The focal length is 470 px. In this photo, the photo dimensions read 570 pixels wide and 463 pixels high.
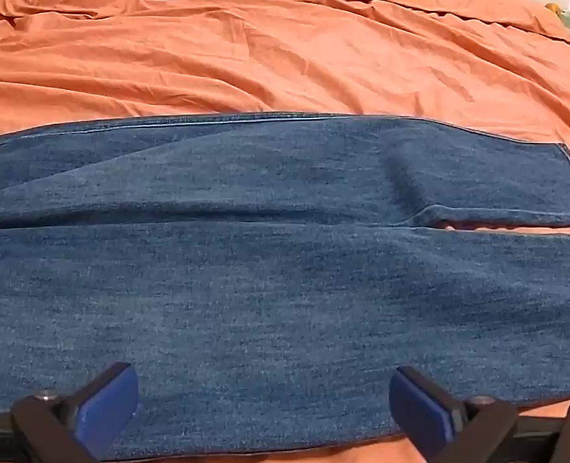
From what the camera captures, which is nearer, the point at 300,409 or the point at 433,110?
the point at 300,409

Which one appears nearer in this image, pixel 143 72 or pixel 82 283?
pixel 82 283

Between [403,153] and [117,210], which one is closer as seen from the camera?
[117,210]

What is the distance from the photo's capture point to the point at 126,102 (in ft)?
1.961

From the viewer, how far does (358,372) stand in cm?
31.8

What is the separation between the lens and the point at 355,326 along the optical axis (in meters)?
0.354

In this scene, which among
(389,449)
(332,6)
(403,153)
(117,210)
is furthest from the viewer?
(332,6)

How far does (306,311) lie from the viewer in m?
0.362

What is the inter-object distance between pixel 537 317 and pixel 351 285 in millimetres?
158

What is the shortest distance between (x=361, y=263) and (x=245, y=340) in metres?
0.112

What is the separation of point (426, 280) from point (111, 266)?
9.96 inches

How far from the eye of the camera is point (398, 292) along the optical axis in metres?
0.370

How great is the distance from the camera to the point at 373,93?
653mm

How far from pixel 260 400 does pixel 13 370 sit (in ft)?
0.588

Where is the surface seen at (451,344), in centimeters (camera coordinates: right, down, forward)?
(12.5, 8.3, 33.7)

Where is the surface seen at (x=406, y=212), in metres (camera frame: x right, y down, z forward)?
(0.120, -0.019, 0.466)

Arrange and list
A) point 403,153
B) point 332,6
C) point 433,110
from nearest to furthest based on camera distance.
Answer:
point 403,153 → point 433,110 → point 332,6

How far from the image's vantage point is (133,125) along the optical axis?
21.62 inches

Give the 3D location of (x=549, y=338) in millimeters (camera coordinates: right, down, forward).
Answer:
(215, 84, 341)

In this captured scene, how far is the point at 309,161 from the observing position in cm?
51.0

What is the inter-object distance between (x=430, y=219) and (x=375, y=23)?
2.009 ft

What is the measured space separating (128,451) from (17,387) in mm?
101

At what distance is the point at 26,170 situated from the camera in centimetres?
48.0
